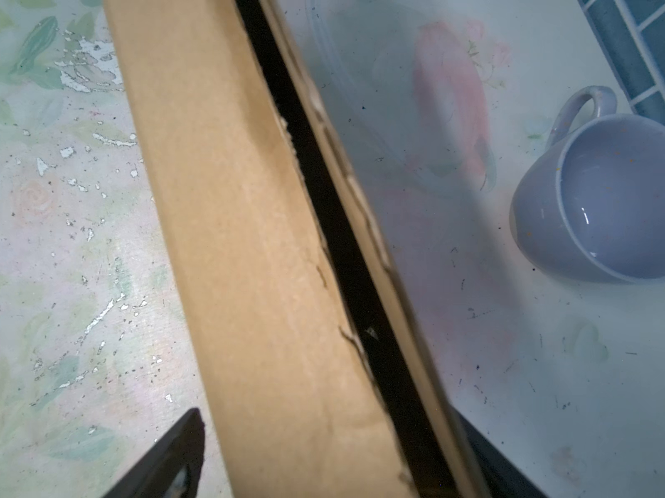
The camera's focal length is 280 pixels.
the cup located at column 615, row 203 vs the box located at column 244, row 258 nearest fingers	The box
